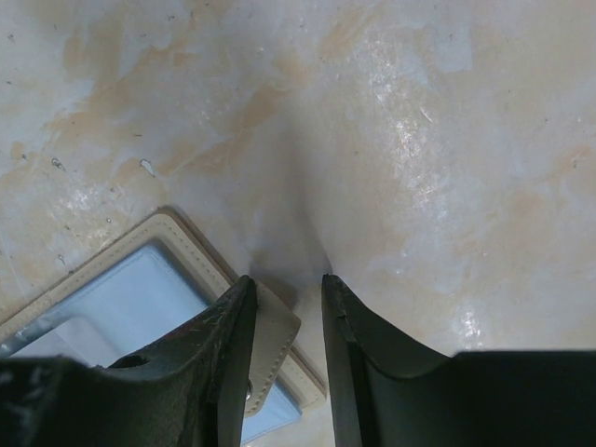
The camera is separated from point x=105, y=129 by 13.1 cm.
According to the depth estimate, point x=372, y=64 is 12.5 cm from the camera.
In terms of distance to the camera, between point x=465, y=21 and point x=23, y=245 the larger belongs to point x=23, y=245.
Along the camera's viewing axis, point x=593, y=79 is 12.8 cm out.
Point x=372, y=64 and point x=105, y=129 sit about 8.8 cm from each other.
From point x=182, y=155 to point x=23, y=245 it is 6.9 cm.
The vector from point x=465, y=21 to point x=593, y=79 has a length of 4.7 cm.
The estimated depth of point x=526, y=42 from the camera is 12.4 cm.
